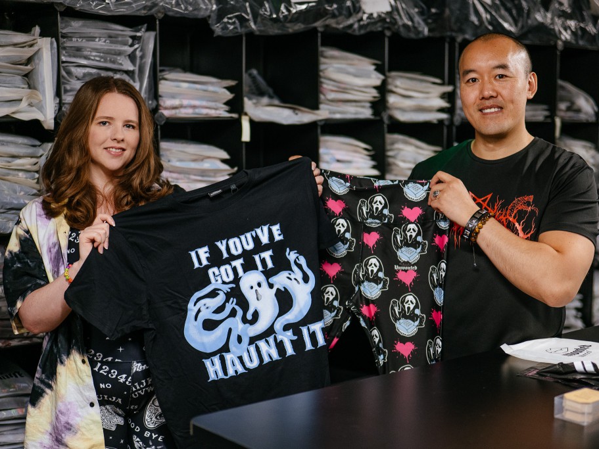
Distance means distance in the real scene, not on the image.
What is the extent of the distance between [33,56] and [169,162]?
714mm

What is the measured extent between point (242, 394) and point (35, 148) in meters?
1.31

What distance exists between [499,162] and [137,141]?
1197 mm

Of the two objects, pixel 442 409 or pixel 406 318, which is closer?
pixel 442 409

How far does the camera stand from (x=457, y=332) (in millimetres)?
2229

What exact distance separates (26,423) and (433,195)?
1.45m

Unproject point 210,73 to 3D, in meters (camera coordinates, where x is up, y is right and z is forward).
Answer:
(0.71, -0.42, 3.24)

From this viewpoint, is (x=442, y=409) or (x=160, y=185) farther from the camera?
(x=160, y=185)

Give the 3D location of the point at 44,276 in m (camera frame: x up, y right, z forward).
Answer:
(-0.16, -0.77, 2.07)

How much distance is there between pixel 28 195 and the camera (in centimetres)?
260

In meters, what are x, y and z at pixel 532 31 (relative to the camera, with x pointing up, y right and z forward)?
(1.10, 1.32, 3.91)

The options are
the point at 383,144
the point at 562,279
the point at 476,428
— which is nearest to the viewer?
the point at 476,428

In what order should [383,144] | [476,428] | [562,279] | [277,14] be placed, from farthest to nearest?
[383,144]
[277,14]
[562,279]
[476,428]

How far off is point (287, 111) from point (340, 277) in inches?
43.8

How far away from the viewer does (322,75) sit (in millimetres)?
3441

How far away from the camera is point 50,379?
2.06 meters

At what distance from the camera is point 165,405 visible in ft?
6.46

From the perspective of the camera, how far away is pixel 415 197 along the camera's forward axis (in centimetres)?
230

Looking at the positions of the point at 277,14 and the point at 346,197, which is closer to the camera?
the point at 346,197

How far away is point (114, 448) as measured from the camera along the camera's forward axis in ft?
6.69

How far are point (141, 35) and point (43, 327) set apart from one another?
140 centimetres

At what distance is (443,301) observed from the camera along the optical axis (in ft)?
7.40

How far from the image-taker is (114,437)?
6.71 feet
